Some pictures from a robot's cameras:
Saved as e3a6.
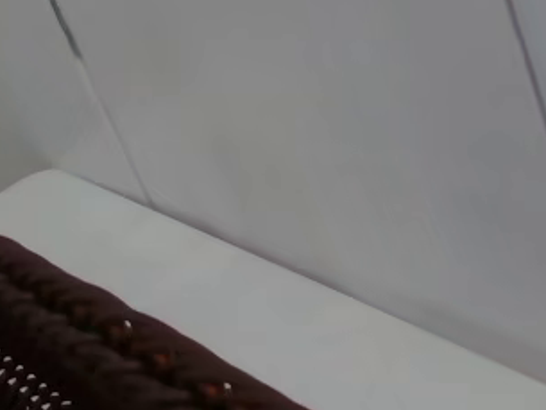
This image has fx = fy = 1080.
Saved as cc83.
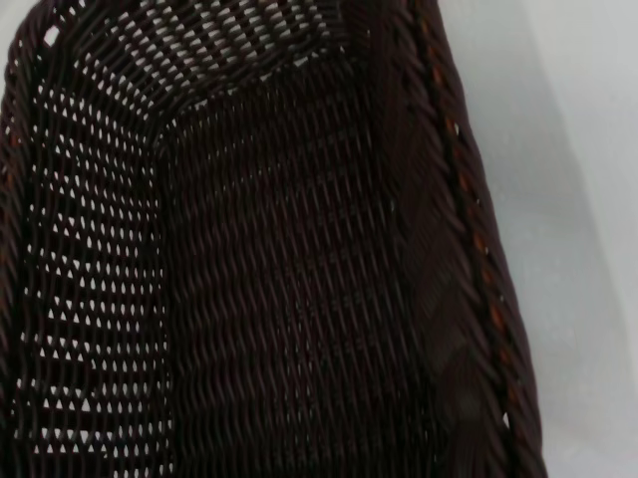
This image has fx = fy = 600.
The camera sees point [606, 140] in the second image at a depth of 27.9 centimetres.
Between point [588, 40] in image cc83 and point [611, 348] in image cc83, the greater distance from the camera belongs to point [588, 40] in image cc83.
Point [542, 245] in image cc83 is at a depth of 27.8 centimetres.
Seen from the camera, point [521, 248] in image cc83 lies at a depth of 28.0 centimetres.
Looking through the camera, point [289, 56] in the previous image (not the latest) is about 47.2 centimetres away.
